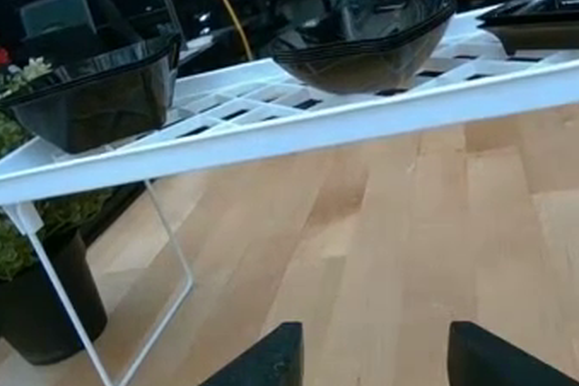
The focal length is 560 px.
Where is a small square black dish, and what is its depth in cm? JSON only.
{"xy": [98, 101], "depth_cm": 27.3}
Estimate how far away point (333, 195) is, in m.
0.528
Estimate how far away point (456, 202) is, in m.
0.458
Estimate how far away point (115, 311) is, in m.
0.443
